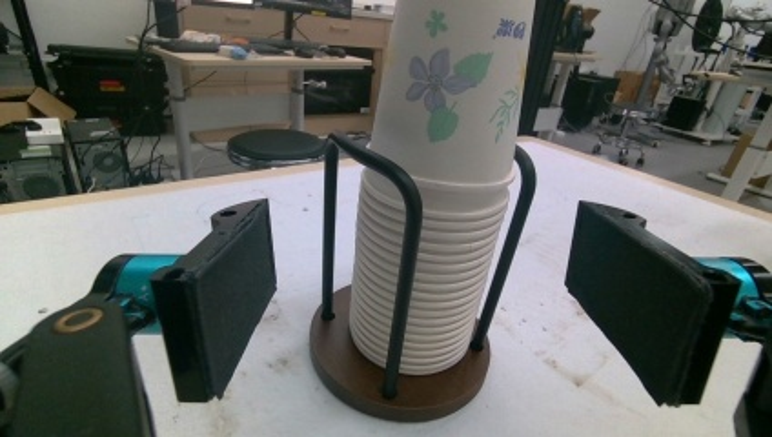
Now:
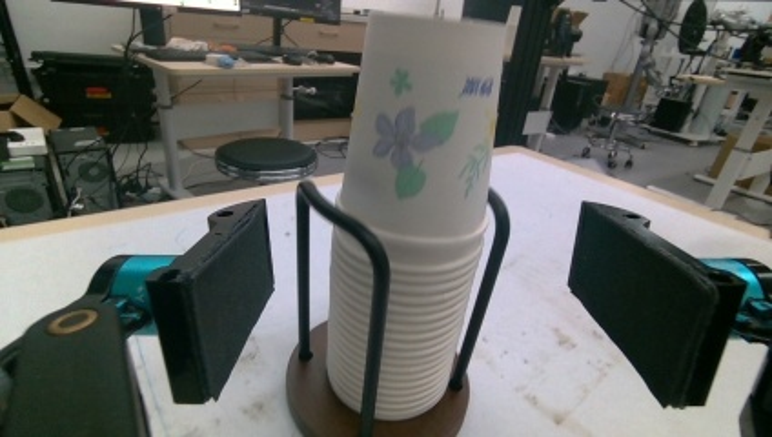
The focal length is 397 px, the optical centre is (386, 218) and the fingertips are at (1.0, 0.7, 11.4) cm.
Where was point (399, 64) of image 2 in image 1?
[434, 7]
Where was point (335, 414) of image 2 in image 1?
[359, 368]
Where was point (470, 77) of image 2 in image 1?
[504, 18]
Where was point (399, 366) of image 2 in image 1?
[425, 319]
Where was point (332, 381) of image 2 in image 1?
[355, 338]
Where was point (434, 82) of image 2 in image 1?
[469, 22]
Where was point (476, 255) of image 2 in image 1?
[503, 206]
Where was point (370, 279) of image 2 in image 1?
[401, 224]
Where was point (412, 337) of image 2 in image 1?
[439, 288]
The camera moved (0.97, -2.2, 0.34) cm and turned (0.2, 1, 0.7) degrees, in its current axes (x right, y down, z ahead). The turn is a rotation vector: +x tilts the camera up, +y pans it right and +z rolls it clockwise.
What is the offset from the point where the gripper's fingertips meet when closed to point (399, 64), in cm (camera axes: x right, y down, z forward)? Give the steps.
In image 1: (434, 7)
Lens distortion: small
Corrected for the turn = (434, 7) rotated by (-0.2, -1, -0.7) degrees = (424, 9)
Disparity in y = 9 - 64 = -55 px
Pixels from centre = 9 - 218 = -209 px
Depth = (focal length × move down - pixels from centre × move ahead) / disparity = (397 × (-2.2) - (-209) × 0.34) / (-55) = (-873.4 - (-71.06)) / (-55) = -802.34 / (-55) = 14.6 cm
Right of the camera = (x - centre x) × depth / focal length = (399 - 386) × 14.6 / 397 = 0.5 cm
Down from the camera = (y - centre y) × depth / focal length = (64 - 218) × 14.6 / 397 = -5.7 cm
From the fingertips = (right, down, depth) - fingertips = (0.5, -5.7, 14.6) - (1.0, 0.7, 11.4) = (-0.5, -6.4, 3.2) cm
Between the fingers? no
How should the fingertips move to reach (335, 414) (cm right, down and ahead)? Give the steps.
In image 1: (359, 368)
Lens distortion: small
Corrected for the turn = (359, 368) rotated by (-0.2, -1, -0.7) degrees = (354, 370)
Disparity in y = 370 - 414 = -44 px
Pixels from centre = 370 - 218 = 152 px
Depth = (focal length × move down - pixels from centre × move ahead) / disparity = (397 × (-2.2) - 152 × 0.34) / (-44) = (-873.4 - 51.68) / (-44) = -925.08 / (-44) = 21.0 cm
Right of the camera = (x - centre x) × depth / focal length = (335 - 386) × 21.0 / 397 = -2.7 cm
Down from the camera = (y - centre y) × depth / focal length = (414 - 218) × 21.0 / 397 = 10.4 cm
From the fingertips = (right, down, depth) - fingertips = (-2.7, 10.4, 21.0) - (1.0, 0.7, 11.4) = (-3.7, 9.7, 9.6) cm
Between the fingers? no
